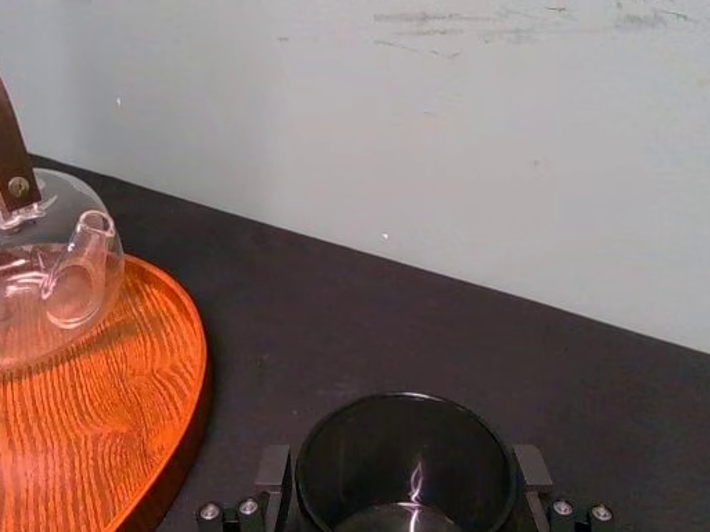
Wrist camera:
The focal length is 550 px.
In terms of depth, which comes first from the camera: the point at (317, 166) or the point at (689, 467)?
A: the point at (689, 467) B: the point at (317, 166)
A: the point at (689, 467)
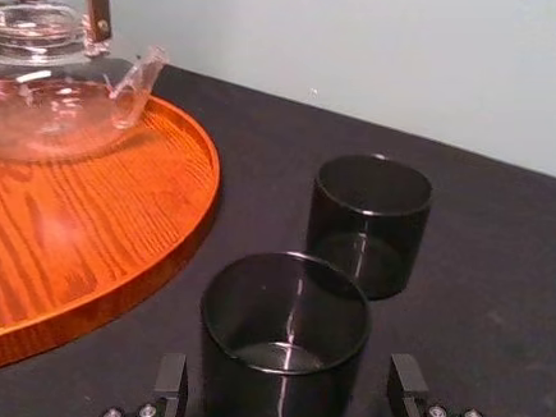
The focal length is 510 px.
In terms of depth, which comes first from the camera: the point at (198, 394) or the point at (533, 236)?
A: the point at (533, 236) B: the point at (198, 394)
B: the point at (198, 394)
